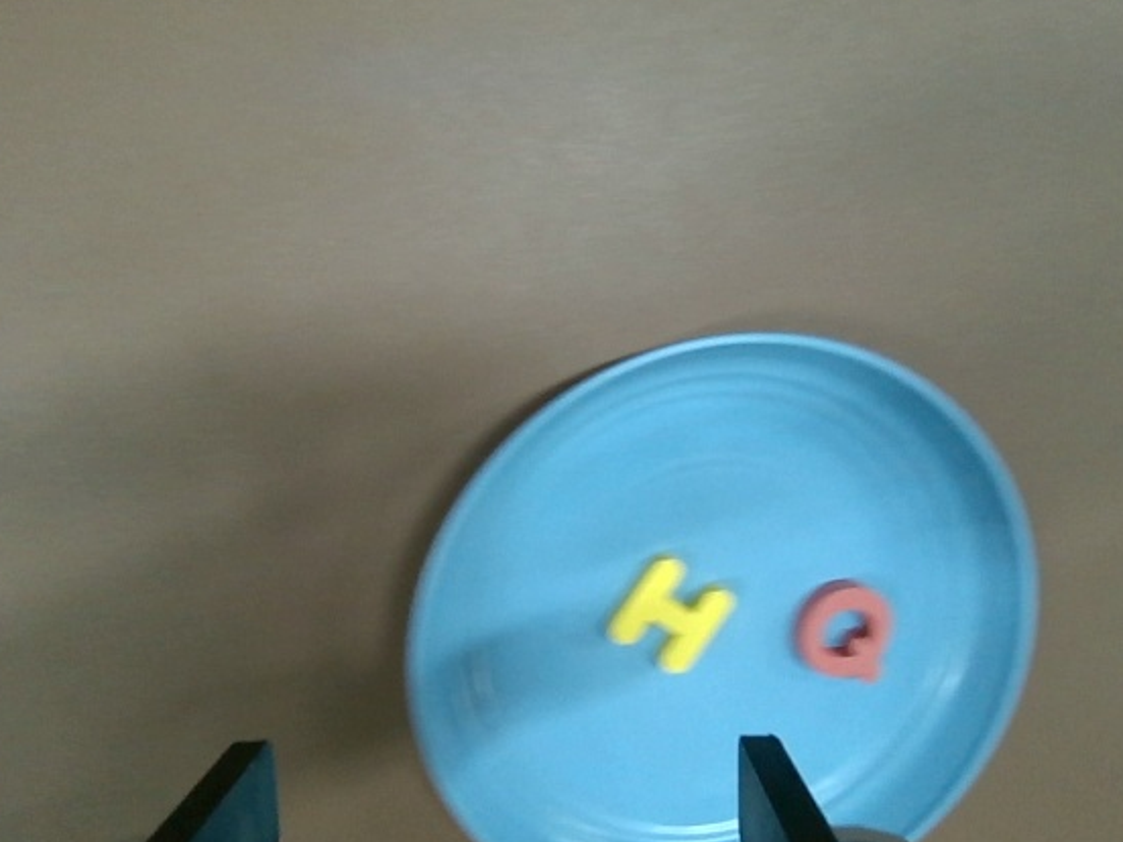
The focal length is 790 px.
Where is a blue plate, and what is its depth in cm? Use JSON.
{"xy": [784, 466], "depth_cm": 25.1}
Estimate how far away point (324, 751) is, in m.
0.26
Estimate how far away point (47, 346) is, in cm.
21.7
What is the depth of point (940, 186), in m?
0.24
